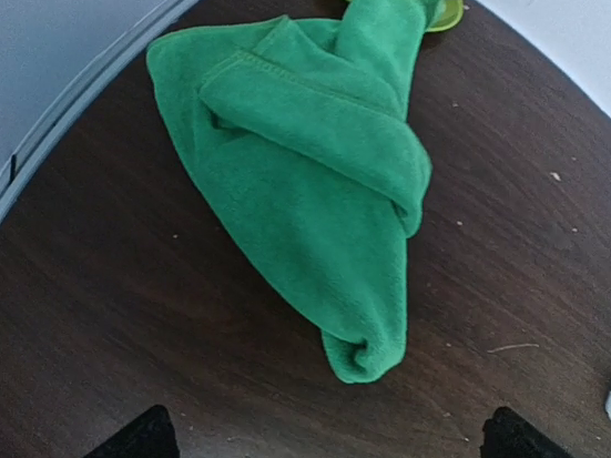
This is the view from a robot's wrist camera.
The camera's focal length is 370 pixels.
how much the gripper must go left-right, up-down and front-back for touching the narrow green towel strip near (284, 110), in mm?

left 27 / up 70 / forward 160

